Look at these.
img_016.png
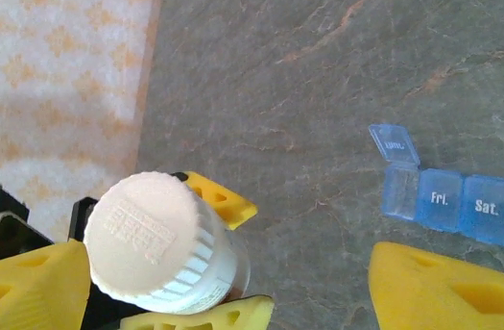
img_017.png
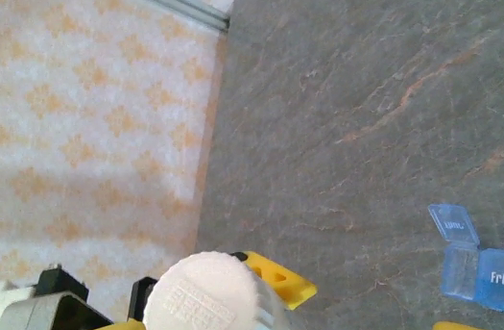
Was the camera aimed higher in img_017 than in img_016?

yes

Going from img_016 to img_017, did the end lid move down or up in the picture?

down

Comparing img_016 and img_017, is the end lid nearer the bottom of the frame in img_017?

yes

